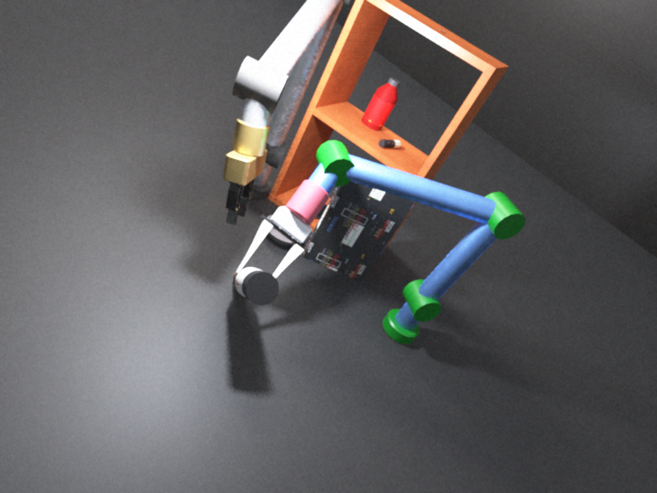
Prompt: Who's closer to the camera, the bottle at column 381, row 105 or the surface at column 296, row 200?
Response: surface at column 296, row 200

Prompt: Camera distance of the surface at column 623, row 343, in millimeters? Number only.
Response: 1665

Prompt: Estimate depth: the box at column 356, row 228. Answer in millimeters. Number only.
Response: 1147

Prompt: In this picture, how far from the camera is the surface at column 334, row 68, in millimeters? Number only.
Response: 1132

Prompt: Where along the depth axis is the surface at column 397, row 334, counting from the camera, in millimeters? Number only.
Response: 1104

